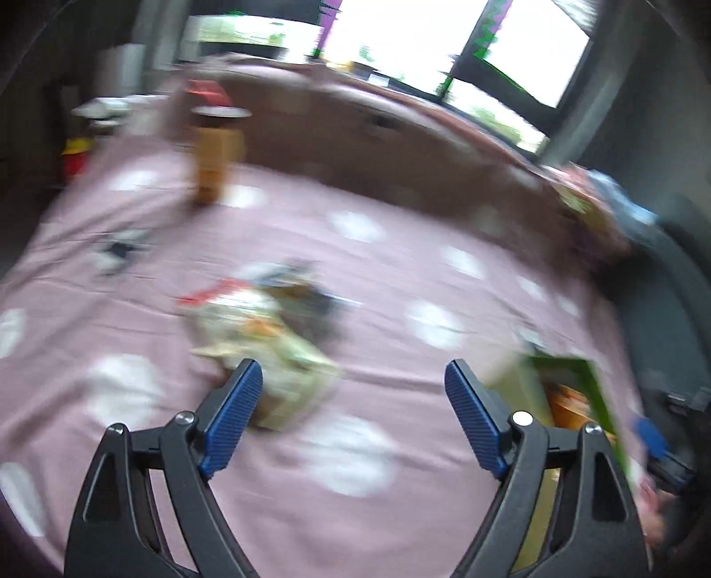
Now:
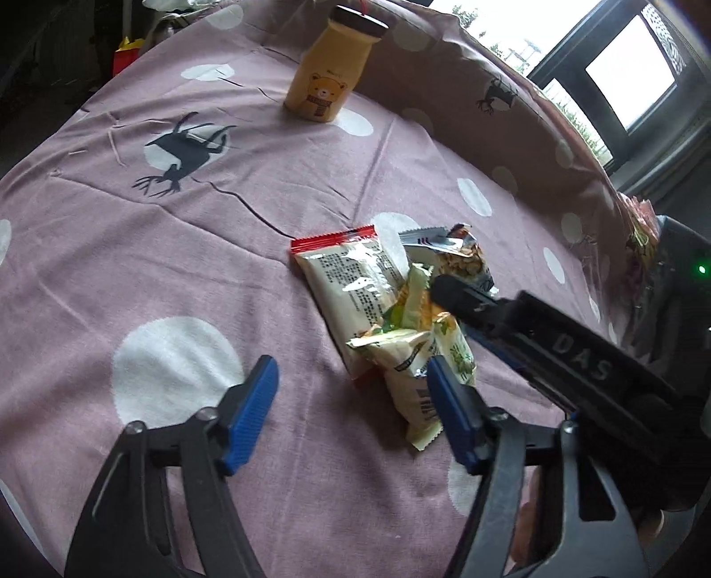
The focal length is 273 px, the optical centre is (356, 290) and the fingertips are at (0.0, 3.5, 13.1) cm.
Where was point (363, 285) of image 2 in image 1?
[225, 320]
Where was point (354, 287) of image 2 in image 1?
[220, 322]
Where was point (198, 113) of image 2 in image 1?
[130, 221]
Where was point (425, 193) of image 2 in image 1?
[299, 239]
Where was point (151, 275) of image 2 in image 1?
[106, 333]
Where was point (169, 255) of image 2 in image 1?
[114, 321]
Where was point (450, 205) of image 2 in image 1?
[326, 242]
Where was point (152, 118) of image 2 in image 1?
[98, 230]
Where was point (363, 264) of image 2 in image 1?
[224, 307]
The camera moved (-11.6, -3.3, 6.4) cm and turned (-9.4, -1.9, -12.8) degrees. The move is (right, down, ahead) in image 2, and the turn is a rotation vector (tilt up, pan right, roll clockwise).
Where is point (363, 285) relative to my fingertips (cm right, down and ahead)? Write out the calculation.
Match in image 1: (225, 320)
Lens distortion: too large to triangulate
Depth ≈ 16.9 cm
Right of the camera = (x - centre x) · depth / focal length = (363 - 356) · 16.9 / 273 = 0.4 cm
Down from the camera = (y - centre y) · depth / focal length = (285 - 290) · 16.9 / 273 = -0.3 cm
From the fingertips = (right, down, depth) - fingertips = (0.4, -0.3, 16.9) - (0.0, 3.5, 13.1) = (0.4, -3.8, 3.8) cm
Is that point where the fingertips would close? no
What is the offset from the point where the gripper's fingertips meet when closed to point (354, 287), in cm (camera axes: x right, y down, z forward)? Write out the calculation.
Match in image 1: (220, 322)
Lens distortion: too large to triangulate
Depth ≈ 16.5 cm
Right of the camera = (x - centre x) · depth / focal length = (354 - 356) · 16.5 / 273 = -0.1 cm
Down from the camera = (y - centre y) · depth / focal length = (287 - 290) · 16.5 / 273 = -0.2 cm
From the fingertips = (right, down, depth) - fingertips = (-0.1, -0.2, 16.5) - (0.0, 3.5, 13.1) = (-0.1, -3.7, 3.4) cm
Is that point where the fingertips would close? no
